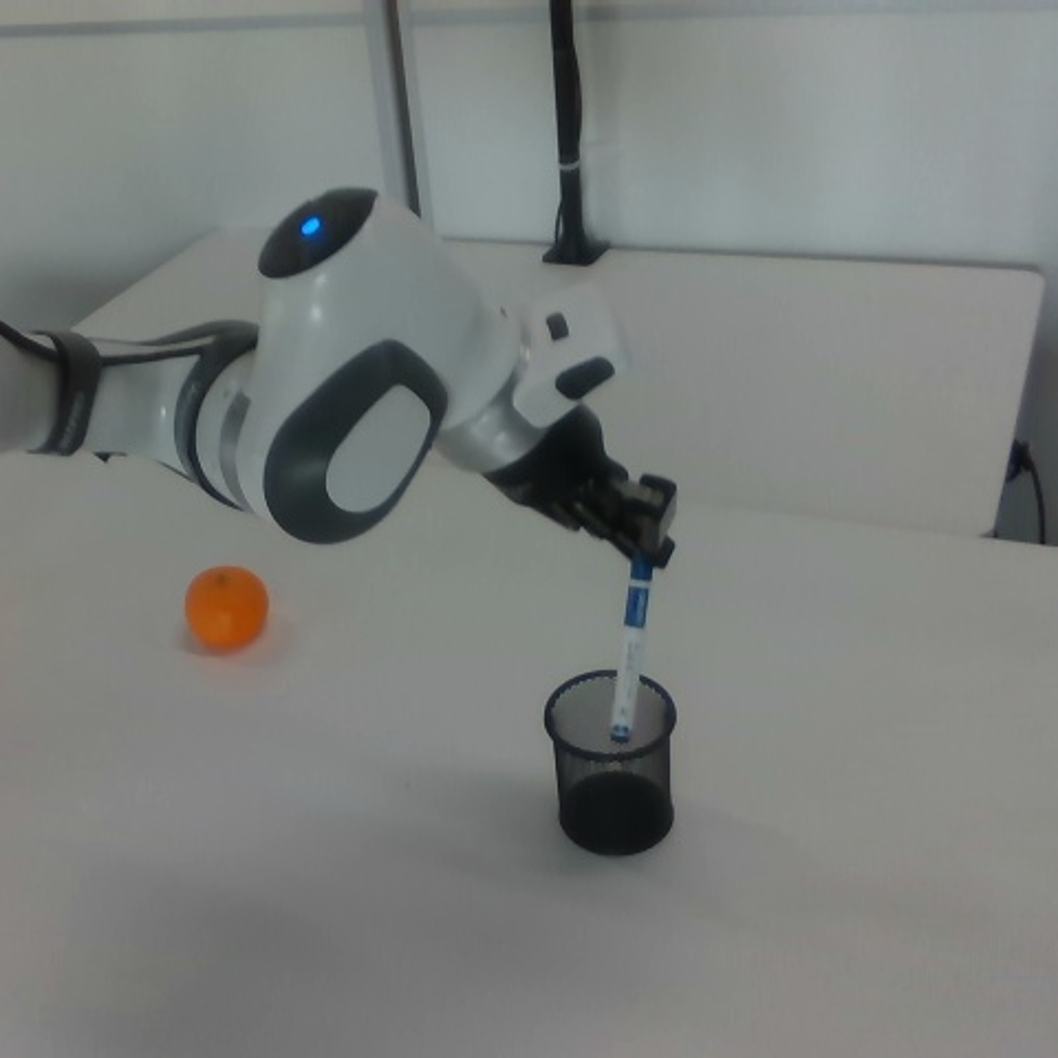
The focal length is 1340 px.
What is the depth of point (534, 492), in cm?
79.2
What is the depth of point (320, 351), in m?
0.665
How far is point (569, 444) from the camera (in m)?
0.778
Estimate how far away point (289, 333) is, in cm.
66.7
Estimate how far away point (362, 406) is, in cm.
66.3
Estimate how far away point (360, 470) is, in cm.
67.4
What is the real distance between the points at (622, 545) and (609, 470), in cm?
10.6
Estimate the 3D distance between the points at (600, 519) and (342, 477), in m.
0.226
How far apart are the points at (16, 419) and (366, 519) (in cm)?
18.4
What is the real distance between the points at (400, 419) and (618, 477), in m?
0.190
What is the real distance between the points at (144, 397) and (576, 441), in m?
0.249
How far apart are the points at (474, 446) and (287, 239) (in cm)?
15.9
